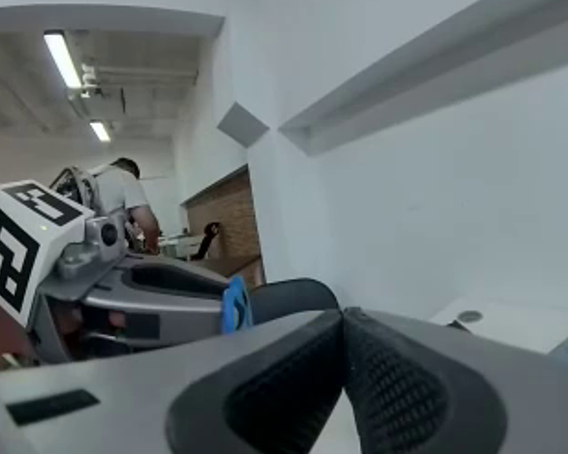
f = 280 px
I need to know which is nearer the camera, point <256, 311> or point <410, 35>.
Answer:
point <410, 35>
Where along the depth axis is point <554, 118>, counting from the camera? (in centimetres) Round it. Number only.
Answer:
39
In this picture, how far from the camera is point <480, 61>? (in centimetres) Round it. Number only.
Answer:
50
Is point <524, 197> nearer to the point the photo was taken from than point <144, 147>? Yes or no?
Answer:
Yes
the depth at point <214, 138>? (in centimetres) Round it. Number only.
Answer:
256
